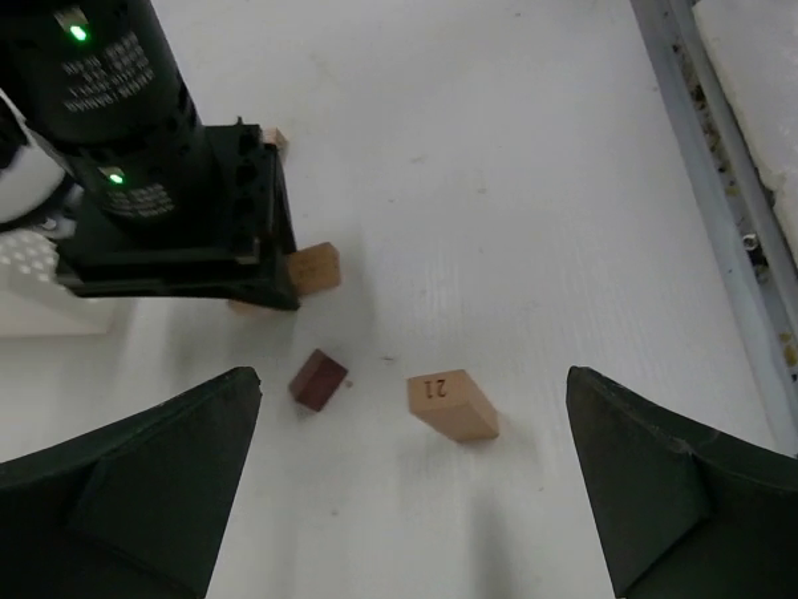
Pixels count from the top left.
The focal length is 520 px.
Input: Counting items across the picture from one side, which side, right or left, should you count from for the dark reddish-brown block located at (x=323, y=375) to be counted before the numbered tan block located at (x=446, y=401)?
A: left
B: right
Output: A
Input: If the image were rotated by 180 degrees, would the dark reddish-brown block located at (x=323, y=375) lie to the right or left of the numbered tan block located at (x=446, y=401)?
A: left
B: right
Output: B
